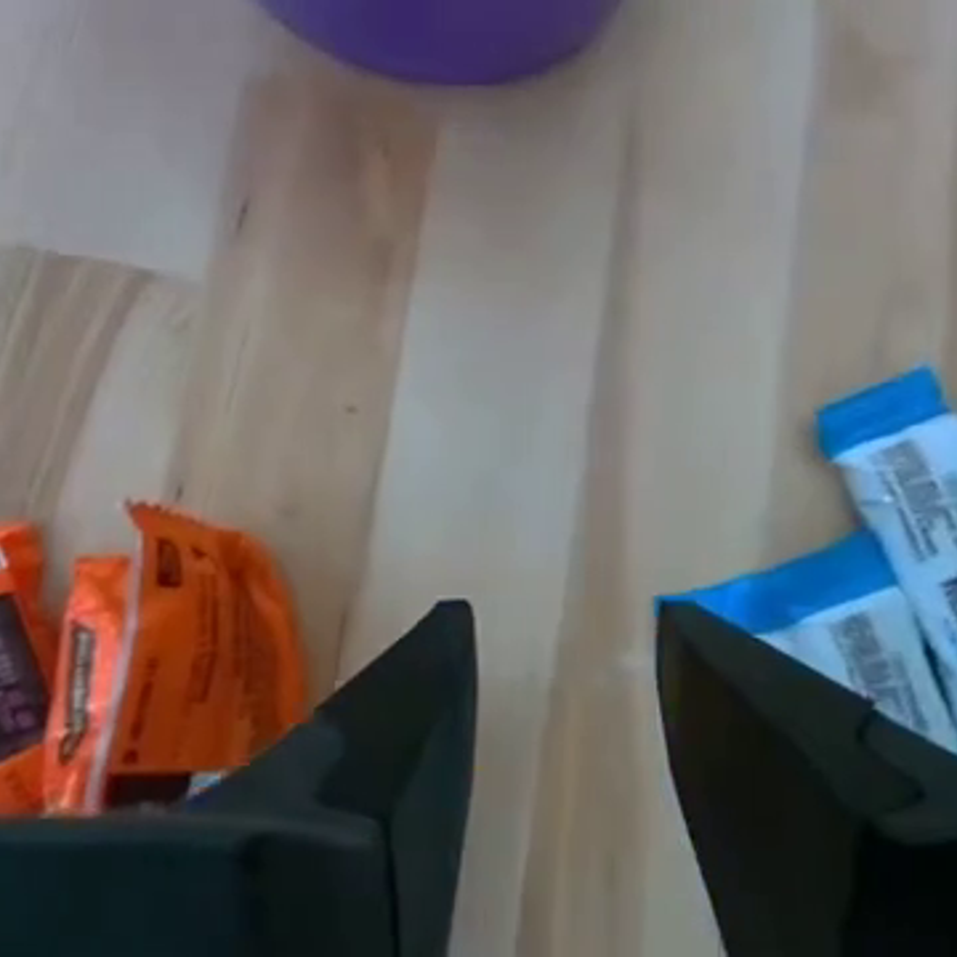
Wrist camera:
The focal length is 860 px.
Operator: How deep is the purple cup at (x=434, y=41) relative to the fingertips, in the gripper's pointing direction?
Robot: 0.097 metres
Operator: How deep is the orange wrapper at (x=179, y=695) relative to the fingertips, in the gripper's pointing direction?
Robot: 0.029 metres
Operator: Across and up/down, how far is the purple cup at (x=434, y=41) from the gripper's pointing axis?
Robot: left: 0.022 metres, then up: 0.081 metres
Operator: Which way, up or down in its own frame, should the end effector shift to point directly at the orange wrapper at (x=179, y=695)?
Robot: down
